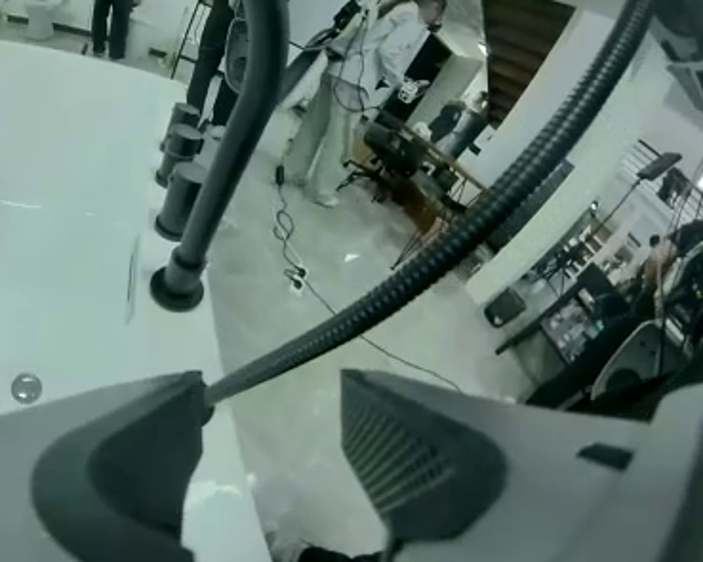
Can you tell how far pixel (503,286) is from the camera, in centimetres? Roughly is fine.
218 centimetres
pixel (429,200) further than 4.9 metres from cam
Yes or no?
No
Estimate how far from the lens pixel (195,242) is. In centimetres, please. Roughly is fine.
19 centimetres
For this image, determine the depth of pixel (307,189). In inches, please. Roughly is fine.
71 inches
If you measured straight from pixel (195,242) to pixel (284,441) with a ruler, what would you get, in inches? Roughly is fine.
31 inches
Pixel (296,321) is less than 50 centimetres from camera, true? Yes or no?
No
